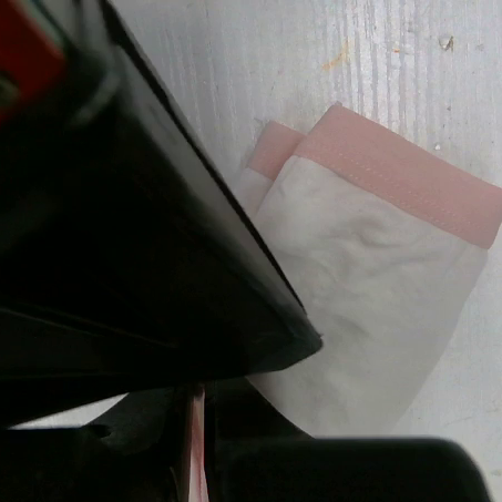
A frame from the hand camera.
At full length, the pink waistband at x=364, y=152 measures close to 6.5 centimetres.
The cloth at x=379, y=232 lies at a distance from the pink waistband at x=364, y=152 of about 2.5 centimetres.
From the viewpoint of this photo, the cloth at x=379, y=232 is 13.4 centimetres away.
